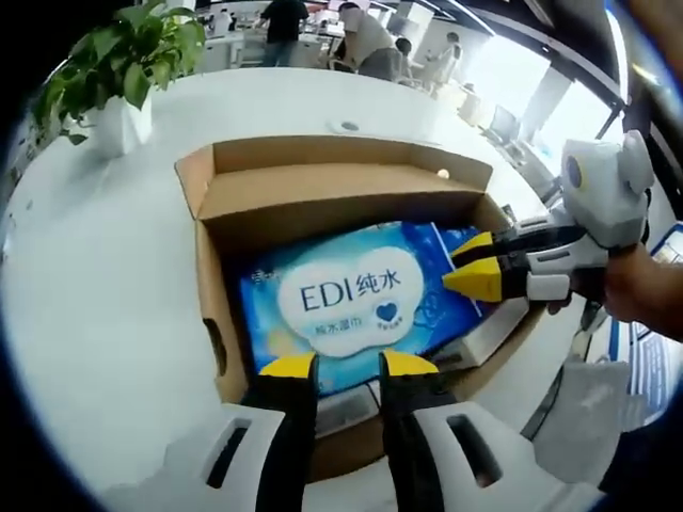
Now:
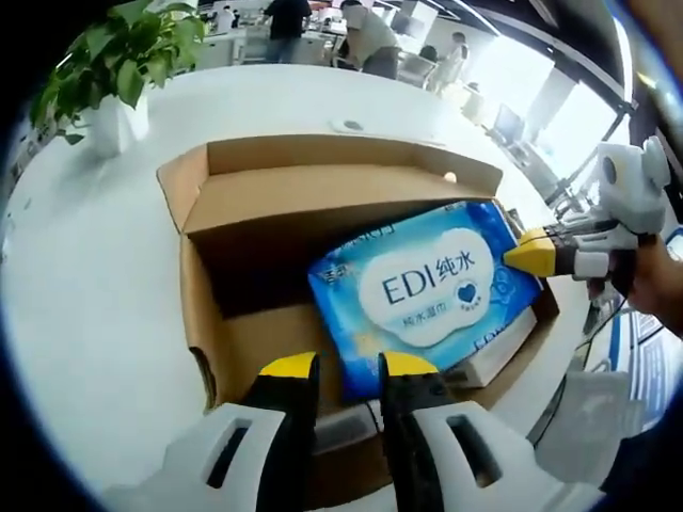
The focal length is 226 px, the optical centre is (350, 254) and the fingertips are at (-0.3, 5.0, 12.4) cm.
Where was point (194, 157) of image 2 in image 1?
[203, 155]
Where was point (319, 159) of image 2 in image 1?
[319, 158]
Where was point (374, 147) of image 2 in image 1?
[371, 147]
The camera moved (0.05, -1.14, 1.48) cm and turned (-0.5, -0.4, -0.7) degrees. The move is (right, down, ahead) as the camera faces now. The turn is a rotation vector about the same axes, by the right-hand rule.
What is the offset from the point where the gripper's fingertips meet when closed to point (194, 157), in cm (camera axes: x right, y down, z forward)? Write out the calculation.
In image 1: (203, 155)
Lens distortion: too large to triangulate
Depth by eye ≈ 14.5 cm
Right of the camera ≈ -13.2 cm
Down from the camera ≈ -8.2 cm
Offset = (right, down, depth) − fingertips = (-13.2, -8.2, 14.5) − (-0.3, 5.0, 12.4) = (-12.9, -13.2, 2.1) cm
Is that point where the fingertips would close? no
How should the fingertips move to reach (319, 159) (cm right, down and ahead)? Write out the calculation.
In image 1: (319, 158)
Lens distortion: small
Corrected for the turn = (319, 158) rotated by (0.5, 0.4, 0.7) degrees = (322, 155)
Disparity in y = 155 − 159 = -4 px, too small to triangulate
Depth by eye ≈ 26.1 cm
Right of the camera ≈ -3.8 cm
Down from the camera ≈ -11.8 cm
Offset = (right, down, depth) − fingertips = (-3.8, -11.8, 26.1) − (-0.3, 5.0, 12.4) = (-3.5, -16.8, 13.7) cm
Is that point where the fingertips would close? no
